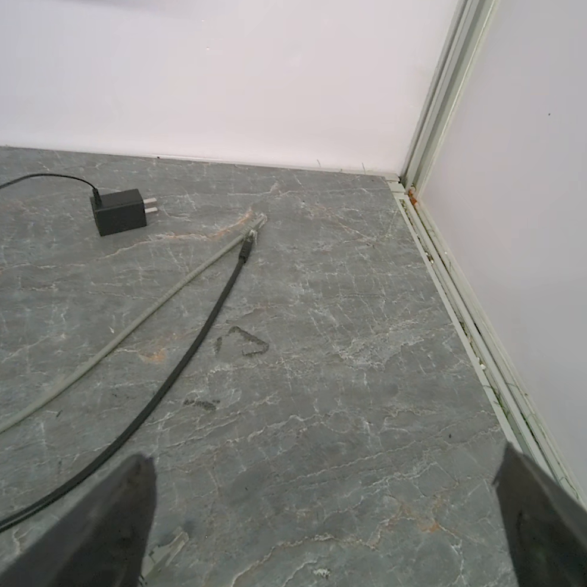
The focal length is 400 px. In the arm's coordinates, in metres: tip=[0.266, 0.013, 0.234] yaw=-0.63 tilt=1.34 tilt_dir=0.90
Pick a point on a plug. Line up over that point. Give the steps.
Plug: pixel (120, 211)
Going straight down, the gripper lands: below the picture
Offset right in the picture: about -0.189 m
Offset up in the picture: about 0.314 m
Picture right, in the arm's axes = (cos(yaw), sin(yaw)) = (cos(-0.63), sin(-0.63)) = (0.808, -0.589)
Picture up, in the arm's axes = (-sin(yaw), cos(yaw)) = (0.589, 0.808)
Move = offset right * picture right + offset up * picture up = -0.189 * (0.808, -0.589) + 0.314 * (0.589, 0.808) = (0.032, 0.365) m
Goal = tip + move = (0.266, 0.013) + (0.032, 0.365) = (0.298, 0.378) m
Distance to move = sqrt(0.032^2 + 0.365^2) = 0.366 m
Lined up to begin with (within 0.02 m)? 0.366 >= 0.02, so no
